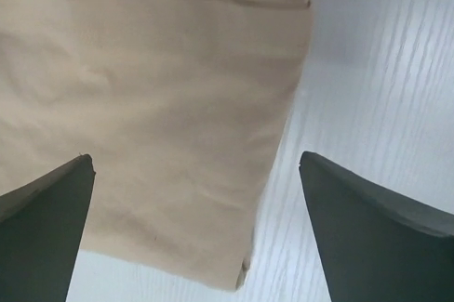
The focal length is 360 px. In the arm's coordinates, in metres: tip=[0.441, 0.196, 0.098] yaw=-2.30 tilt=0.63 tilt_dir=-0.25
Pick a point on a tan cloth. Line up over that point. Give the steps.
Tan cloth: at (96, 45)
Where the gripper would land: (240, 103)
Offset right in the image ≈ -0.099 m
Offset up in the image ≈ 0.032 m
Image right, in the arm's axes = (cos(yaw), sin(yaw)) = (cos(-2.30), sin(-2.30)) = (-0.666, -0.746)
Image up, in the arm's axes = (-sin(yaw), cos(yaw)) = (0.746, -0.666)
Move = offset right · image right + offset up · image up = -0.099 · (-0.666, -0.746) + 0.032 · (0.746, -0.666) = (0.090, 0.053) m
Goal = tip + move = (0.441, 0.196) + (0.090, 0.053) = (0.531, 0.249) m
Distance to move = √(0.090² + 0.053²) = 0.104 m
Already lined up (within 0.02 m)? 0.104 ≥ 0.02, so no
